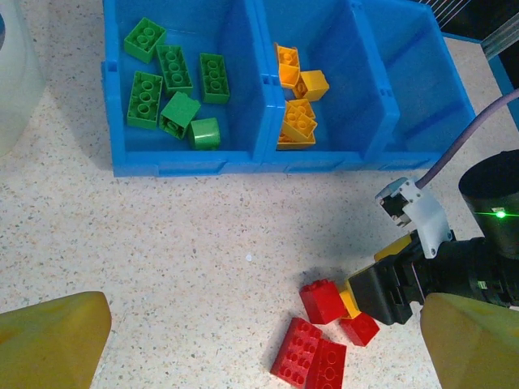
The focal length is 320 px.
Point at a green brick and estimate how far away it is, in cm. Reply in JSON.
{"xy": [147, 88], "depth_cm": 37.8}
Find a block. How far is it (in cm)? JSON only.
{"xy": [323, 304], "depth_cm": 34.8}
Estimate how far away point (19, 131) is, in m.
0.319
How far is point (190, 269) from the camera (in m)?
0.341
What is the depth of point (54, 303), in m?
0.083
